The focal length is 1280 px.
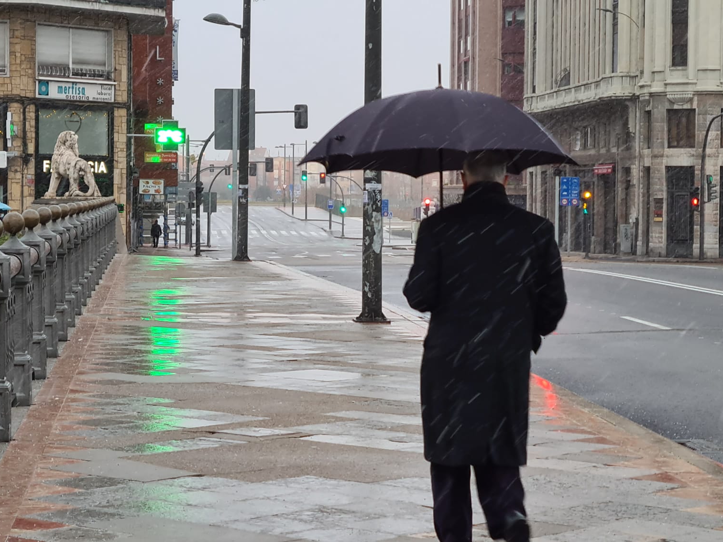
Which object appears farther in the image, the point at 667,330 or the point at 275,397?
the point at 667,330

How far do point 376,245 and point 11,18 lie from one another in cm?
3349

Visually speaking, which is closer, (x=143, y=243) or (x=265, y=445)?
(x=265, y=445)

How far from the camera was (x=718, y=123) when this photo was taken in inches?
2214

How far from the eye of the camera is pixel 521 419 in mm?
4813

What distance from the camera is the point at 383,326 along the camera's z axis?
1636 cm

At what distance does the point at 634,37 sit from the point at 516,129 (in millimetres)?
54795

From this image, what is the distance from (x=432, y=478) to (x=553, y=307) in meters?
0.80

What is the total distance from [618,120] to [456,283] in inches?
2216

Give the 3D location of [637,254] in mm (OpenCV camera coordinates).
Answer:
(12162, -748, 56393)

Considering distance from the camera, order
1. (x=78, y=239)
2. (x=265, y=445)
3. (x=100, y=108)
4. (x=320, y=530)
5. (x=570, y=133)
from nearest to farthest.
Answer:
1. (x=320, y=530)
2. (x=265, y=445)
3. (x=78, y=239)
4. (x=100, y=108)
5. (x=570, y=133)

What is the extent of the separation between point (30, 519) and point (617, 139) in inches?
2192

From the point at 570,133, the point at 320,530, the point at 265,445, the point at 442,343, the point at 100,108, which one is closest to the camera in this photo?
the point at 442,343

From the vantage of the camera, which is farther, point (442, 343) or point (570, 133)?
point (570, 133)

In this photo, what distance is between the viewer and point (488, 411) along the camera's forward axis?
4.74 metres

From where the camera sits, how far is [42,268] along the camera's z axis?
974cm

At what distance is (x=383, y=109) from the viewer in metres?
5.60

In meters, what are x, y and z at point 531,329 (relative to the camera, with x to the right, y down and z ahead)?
(0.65, 0.22, 4.91)

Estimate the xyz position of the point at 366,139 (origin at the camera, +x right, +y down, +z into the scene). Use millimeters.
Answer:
(20, -564, 5488)

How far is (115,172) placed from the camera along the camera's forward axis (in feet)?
159

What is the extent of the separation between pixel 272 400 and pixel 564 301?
16.3 feet

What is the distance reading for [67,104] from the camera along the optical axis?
47.6m

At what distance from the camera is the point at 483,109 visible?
541cm
